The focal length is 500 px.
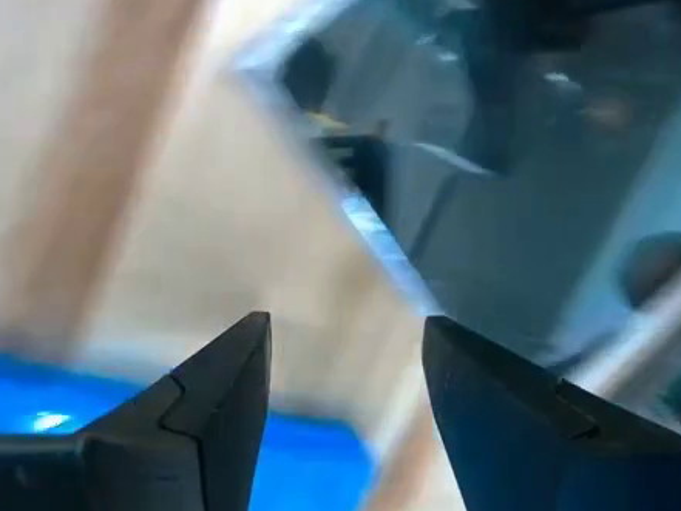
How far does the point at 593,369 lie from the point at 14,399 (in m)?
0.159

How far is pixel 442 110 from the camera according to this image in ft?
0.374

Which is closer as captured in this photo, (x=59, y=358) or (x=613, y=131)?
(x=59, y=358)

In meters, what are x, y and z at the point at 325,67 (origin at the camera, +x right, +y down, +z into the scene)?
(-0.003, -0.038, 0.101)

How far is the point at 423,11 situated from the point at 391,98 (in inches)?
0.74

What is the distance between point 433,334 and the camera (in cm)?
10.1

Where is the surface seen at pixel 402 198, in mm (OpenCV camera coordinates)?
(14, -13, 118)

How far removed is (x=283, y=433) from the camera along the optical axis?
0.402ft

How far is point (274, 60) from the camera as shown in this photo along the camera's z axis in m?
0.097

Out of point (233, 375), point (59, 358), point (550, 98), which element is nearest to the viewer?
point (233, 375)

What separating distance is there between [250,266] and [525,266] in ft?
0.249

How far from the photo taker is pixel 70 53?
84 mm

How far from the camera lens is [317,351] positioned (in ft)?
0.402

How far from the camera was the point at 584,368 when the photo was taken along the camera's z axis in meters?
0.160

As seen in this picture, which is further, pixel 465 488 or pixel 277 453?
pixel 277 453

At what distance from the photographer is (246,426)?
0.078m

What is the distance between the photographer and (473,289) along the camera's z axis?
134 millimetres

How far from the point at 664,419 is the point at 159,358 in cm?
17.7

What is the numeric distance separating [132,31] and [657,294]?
0.164m

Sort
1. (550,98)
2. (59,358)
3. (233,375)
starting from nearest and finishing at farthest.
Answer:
(233,375) < (59,358) < (550,98)

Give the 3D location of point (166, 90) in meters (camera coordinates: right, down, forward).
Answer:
(-0.033, -0.031, 0.092)

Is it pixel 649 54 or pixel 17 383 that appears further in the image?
pixel 649 54

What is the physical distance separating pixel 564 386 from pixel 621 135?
0.299 feet
